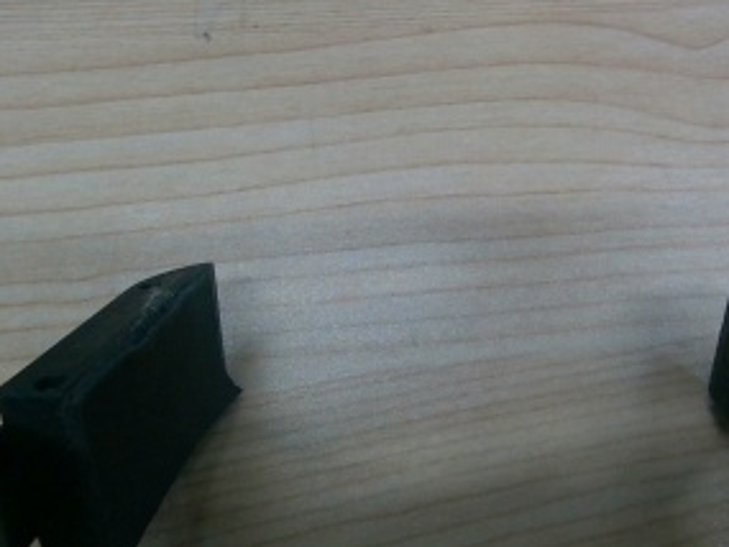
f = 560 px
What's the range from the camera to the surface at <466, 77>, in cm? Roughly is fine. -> Its depth is about 13 cm.
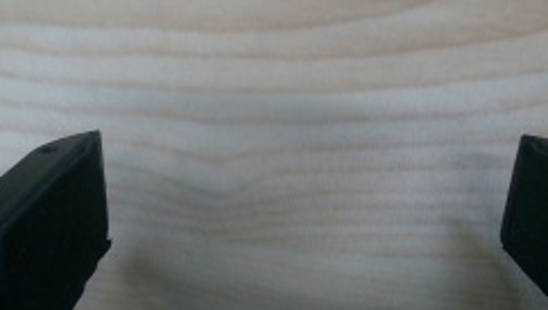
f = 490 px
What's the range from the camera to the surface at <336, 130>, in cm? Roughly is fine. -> Its depth is about 12 cm.
